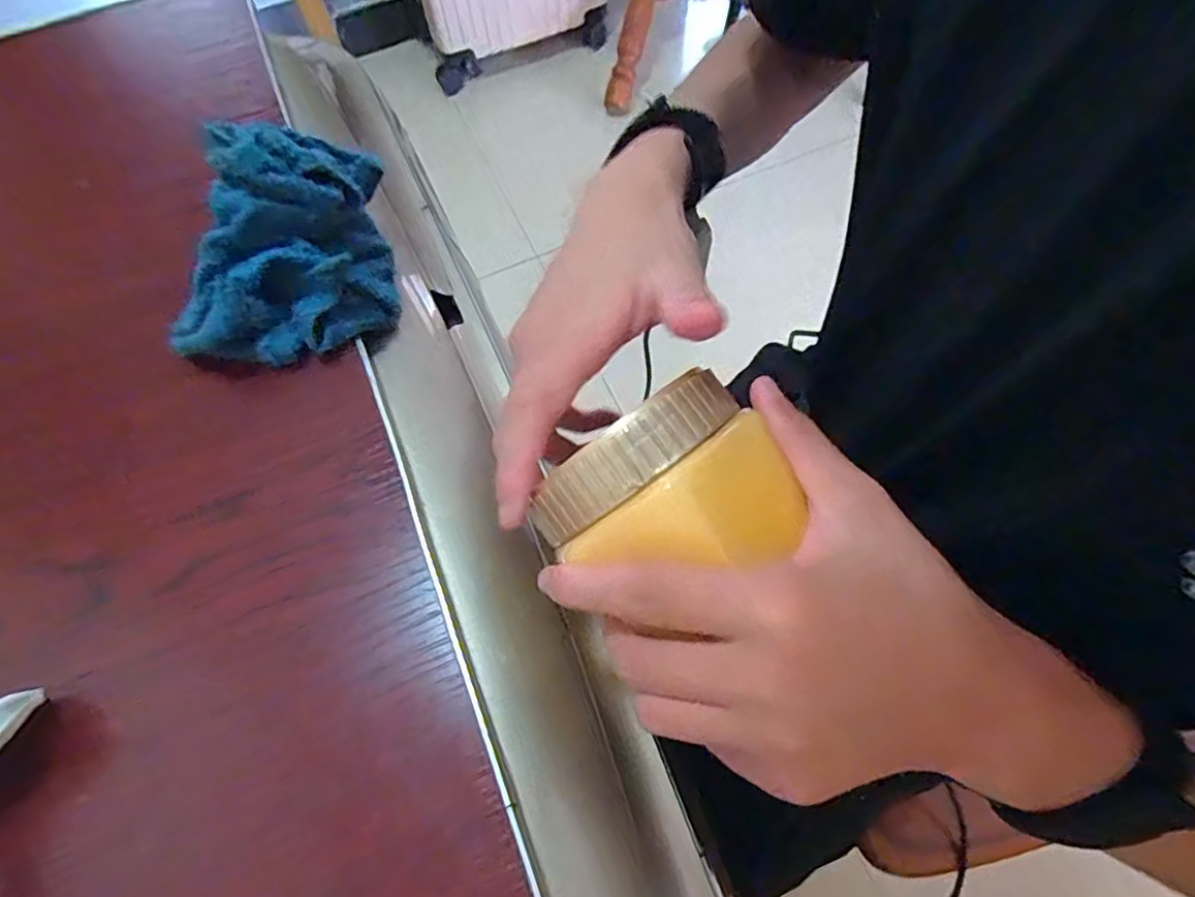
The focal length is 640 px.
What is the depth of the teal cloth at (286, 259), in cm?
31.7
